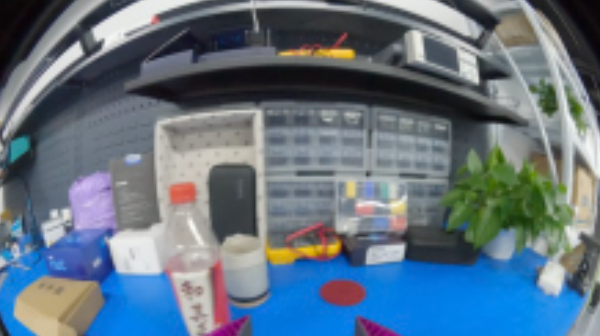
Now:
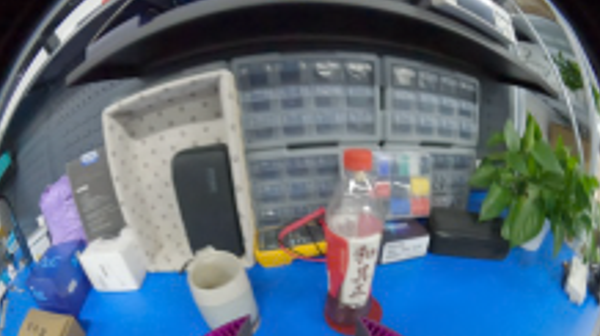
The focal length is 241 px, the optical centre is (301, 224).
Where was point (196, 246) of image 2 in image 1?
[218, 242]
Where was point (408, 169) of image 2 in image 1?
[388, 194]
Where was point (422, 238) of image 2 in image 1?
[399, 245]
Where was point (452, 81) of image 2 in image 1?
[427, 124]
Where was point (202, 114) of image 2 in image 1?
[234, 140]
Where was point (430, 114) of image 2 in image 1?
[408, 151]
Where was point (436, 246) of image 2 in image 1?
[411, 252]
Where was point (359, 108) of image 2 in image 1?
[351, 147]
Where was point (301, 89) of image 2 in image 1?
[309, 130]
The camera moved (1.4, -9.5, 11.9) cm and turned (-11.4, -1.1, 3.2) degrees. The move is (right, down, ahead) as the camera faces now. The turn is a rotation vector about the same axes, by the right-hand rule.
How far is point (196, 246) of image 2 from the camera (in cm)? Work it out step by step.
In image 1: (218, 242)
Lens distortion: too large to triangulate
Depth by eye ≈ 42.1 cm
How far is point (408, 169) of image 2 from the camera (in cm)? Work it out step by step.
In image 1: (388, 194)
Lens distortion: too large to triangulate
Depth by eye ≈ 42.8 cm
